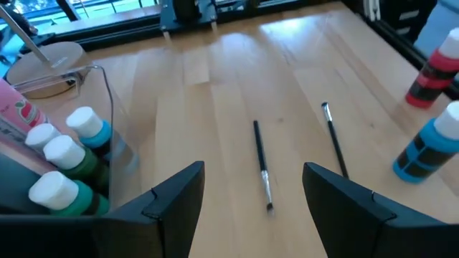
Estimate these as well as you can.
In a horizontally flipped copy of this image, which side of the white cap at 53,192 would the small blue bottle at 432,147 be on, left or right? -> left
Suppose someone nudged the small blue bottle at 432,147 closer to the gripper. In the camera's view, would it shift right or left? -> left
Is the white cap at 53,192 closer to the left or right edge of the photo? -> left
